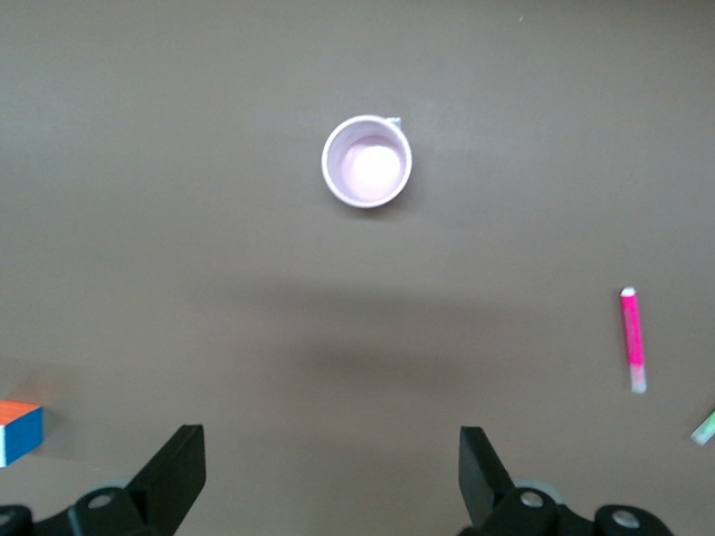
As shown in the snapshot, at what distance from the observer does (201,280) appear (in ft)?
1.853

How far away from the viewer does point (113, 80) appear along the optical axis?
534mm

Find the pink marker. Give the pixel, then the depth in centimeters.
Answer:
(635, 342), 52.3 centimeters

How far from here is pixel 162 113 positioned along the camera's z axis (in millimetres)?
535

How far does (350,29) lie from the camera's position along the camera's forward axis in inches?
19.76

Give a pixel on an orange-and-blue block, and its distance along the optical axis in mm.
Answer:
(17, 432), 584 mm

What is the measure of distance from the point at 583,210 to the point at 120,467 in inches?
28.19

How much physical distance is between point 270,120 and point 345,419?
39.6cm

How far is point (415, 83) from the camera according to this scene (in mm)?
505

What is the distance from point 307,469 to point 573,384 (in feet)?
1.213

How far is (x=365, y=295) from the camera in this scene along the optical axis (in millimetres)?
550

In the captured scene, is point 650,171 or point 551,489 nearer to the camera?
point 650,171

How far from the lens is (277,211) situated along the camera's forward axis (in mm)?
542

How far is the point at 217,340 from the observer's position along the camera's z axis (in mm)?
576

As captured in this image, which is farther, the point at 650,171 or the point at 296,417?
the point at 296,417

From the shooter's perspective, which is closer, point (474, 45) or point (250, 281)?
point (474, 45)

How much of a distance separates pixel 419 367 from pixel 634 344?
0.262 m

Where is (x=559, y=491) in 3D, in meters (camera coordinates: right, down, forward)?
(0.263, 0.291, 0.569)

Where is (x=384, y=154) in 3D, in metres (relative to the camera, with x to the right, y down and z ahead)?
(0.028, -0.141, 0.515)

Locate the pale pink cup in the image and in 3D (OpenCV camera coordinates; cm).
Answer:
[368,163], at (0.9, -13.1, 52.0)
